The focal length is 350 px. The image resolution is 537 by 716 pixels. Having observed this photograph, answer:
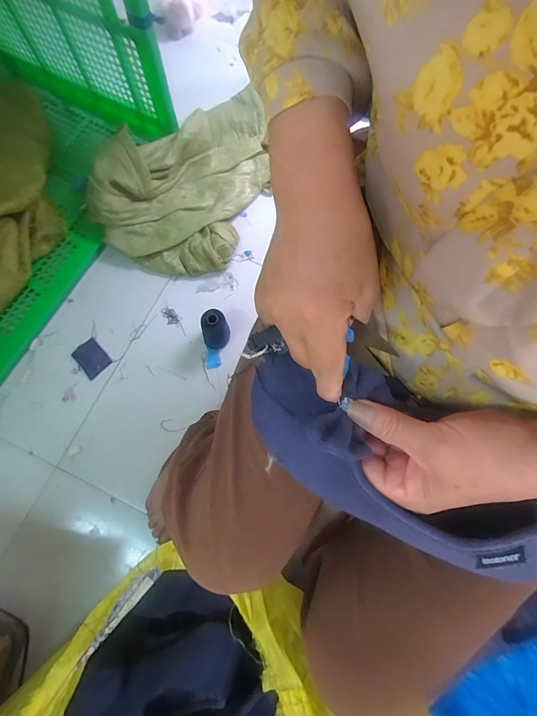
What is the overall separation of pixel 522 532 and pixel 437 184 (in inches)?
8.38

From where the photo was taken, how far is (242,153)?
3.042 ft

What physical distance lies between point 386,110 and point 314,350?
4.87 inches

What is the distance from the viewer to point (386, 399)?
0.258 meters

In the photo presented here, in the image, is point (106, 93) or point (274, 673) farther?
point (106, 93)

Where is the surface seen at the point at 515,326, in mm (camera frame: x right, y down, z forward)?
(113, -15, 162)

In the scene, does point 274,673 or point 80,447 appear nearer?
point 274,673

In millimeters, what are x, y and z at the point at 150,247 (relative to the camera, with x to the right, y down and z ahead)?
(-280, -262, 835)

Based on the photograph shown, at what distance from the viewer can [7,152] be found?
2.745ft

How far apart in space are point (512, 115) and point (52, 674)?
2.053 feet

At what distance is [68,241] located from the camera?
2.775ft

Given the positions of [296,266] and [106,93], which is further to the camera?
[106,93]

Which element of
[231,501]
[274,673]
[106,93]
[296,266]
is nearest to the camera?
[296,266]

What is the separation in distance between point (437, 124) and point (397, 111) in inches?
0.77

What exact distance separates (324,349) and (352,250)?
0.194 ft

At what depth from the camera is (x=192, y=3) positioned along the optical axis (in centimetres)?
101.8

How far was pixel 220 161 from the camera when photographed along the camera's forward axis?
2.987 ft

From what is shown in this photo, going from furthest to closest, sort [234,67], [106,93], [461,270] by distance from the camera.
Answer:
1. [234,67]
2. [106,93]
3. [461,270]

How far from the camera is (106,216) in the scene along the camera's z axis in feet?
2.639

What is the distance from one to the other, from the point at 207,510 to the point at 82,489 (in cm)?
57.9

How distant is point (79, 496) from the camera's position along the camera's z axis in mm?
736

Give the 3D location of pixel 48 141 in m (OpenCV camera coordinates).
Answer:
(-0.550, -0.541, 0.884)

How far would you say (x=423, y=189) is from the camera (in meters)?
0.174
